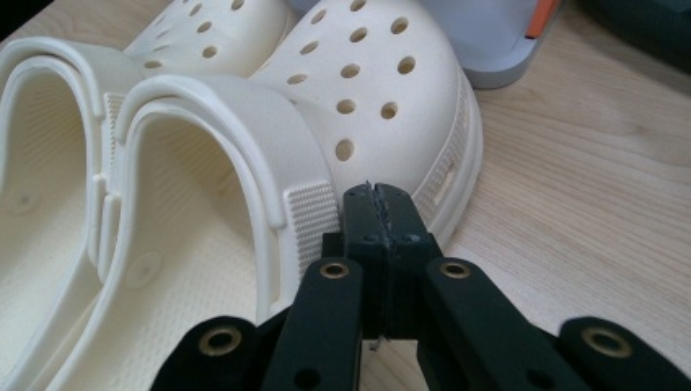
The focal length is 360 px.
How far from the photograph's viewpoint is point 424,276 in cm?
7.2

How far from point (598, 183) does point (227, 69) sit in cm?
18.4

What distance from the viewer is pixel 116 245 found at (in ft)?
0.477

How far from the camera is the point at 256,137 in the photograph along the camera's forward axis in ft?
0.295

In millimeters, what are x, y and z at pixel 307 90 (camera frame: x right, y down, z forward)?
(-17, -46, 157)

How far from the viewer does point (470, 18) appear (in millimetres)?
211

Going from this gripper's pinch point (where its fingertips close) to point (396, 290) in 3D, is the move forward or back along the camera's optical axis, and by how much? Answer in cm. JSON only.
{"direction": "back", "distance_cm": 3.5}

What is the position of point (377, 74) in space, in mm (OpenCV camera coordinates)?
(14, -52, 151)

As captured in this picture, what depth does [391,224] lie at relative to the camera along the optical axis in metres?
0.084

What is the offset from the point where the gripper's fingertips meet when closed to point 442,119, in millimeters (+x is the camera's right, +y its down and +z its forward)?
(29, -36, 26)

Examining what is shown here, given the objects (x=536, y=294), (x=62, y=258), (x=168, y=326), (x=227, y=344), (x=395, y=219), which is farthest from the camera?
(x=62, y=258)

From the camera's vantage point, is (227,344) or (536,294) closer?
(227,344)

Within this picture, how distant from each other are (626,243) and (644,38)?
0.108m

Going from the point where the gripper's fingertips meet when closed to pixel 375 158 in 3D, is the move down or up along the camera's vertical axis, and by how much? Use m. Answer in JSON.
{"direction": "up", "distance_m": 0.019}

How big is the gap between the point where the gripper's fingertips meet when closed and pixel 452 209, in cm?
5.8

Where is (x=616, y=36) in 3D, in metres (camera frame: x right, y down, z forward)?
(0.149, -0.087, 0.193)

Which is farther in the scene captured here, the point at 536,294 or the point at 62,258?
the point at 62,258

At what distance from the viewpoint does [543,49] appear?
0.202 meters

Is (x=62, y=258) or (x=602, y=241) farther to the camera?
(x=62, y=258)

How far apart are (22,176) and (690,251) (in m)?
0.310

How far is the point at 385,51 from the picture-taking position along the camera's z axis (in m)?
0.159

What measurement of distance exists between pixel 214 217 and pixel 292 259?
98 mm

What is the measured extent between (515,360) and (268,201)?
0.204 feet

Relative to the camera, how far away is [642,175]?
156mm

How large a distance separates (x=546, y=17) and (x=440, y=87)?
3.78 inches

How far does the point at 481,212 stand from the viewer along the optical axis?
166mm

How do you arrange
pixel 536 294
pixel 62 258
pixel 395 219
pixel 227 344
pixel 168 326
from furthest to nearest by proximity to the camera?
pixel 62 258, pixel 168 326, pixel 536 294, pixel 395 219, pixel 227 344
